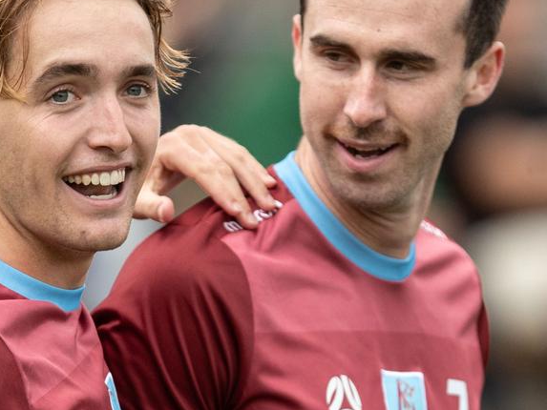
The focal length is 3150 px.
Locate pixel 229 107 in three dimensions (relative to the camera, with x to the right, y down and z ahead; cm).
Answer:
(-19, -43, 1390)

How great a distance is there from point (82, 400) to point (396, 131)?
1272 mm

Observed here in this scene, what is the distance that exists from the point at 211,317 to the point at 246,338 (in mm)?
97

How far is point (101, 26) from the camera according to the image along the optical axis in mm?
5734

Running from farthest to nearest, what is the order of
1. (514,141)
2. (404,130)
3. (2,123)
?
(514,141)
(404,130)
(2,123)

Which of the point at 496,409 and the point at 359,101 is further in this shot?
the point at 496,409

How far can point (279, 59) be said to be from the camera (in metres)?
14.3

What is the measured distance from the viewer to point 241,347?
649cm

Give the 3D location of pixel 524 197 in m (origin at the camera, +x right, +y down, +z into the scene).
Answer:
(1.15, -0.03, 14.48)

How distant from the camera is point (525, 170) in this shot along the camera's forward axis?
1442 centimetres

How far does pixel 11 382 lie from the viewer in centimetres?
535

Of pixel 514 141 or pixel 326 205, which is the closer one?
pixel 326 205

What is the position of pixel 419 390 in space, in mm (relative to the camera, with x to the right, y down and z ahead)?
(322, 410, 6947)

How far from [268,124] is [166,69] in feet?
22.4

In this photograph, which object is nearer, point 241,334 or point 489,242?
point 241,334

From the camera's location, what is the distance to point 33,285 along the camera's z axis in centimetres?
579

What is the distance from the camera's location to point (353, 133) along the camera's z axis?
668 centimetres

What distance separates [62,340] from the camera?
19.1 ft

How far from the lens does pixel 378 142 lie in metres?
6.73

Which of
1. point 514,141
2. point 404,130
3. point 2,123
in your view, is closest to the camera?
point 2,123

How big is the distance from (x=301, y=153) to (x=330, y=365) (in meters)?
0.70

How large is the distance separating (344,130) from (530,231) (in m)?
7.88

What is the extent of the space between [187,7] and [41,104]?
809cm
